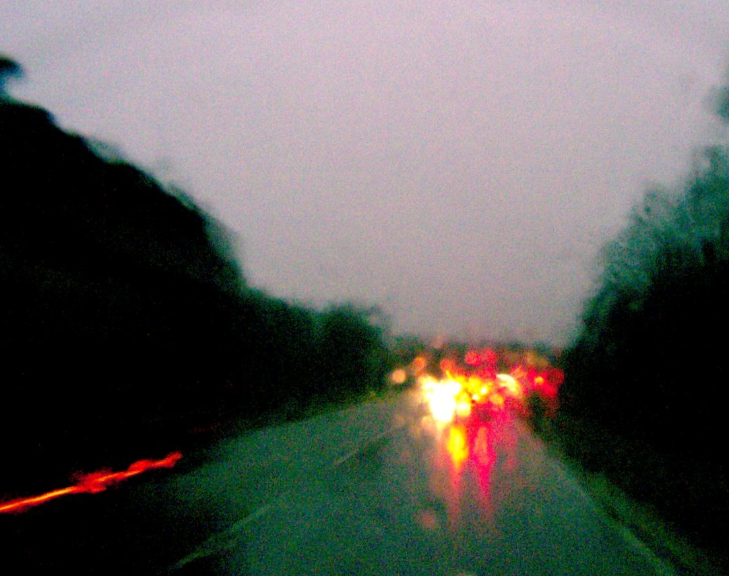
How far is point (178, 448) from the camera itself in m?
7.62

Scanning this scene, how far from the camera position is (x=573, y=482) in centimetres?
894

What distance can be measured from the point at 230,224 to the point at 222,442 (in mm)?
2815

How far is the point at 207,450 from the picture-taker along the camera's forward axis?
27.0ft

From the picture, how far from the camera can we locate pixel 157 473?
721 centimetres

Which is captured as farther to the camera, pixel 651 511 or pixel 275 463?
pixel 275 463

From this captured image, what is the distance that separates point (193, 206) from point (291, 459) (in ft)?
19.0

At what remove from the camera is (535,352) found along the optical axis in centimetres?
3302

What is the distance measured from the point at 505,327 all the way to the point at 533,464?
7190 mm

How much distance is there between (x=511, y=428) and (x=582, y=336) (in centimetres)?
597

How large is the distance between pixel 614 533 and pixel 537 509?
90.8 feet

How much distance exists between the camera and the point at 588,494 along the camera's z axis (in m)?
8.25

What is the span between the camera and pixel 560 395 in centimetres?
3246

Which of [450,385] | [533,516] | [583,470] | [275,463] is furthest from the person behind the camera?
[450,385]

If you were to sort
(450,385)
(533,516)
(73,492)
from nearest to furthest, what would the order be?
(73,492), (533,516), (450,385)

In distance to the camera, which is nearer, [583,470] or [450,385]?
[583,470]

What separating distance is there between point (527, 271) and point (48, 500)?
30.5 m

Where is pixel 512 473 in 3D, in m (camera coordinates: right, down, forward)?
(7.71, 9.44, 32.37)

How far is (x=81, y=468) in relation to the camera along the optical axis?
5.74 meters

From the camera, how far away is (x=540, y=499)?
3171 cm

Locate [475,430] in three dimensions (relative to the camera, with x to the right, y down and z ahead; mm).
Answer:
(4490, 5576, 25320)

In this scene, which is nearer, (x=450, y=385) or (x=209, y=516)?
(x=209, y=516)

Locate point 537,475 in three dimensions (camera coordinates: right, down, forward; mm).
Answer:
(8977, 9500, 32092)
